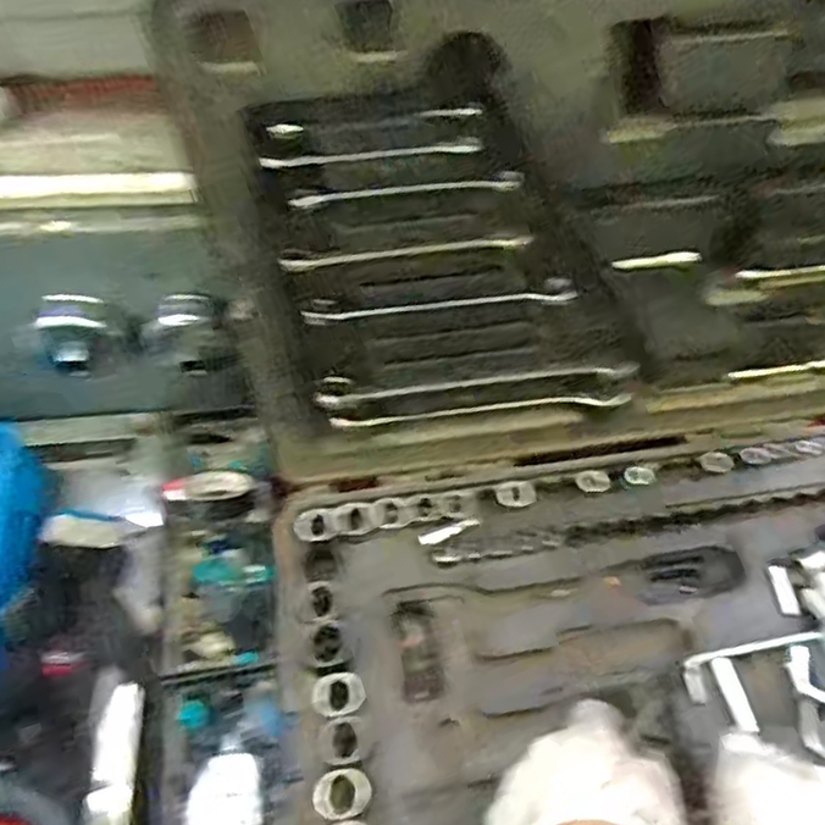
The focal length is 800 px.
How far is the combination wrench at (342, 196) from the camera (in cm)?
49.0
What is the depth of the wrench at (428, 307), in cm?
54.3
